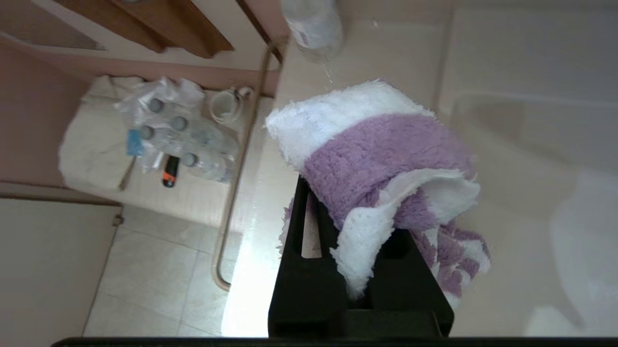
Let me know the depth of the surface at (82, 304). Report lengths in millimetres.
1391 millimetres
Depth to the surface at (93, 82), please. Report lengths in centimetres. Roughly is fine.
114 centimetres
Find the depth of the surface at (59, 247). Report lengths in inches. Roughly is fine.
48 inches
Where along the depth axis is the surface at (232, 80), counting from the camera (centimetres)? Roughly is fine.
84 centimetres
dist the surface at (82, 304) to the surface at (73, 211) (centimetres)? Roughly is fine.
45 centimetres
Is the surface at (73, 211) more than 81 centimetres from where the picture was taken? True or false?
True
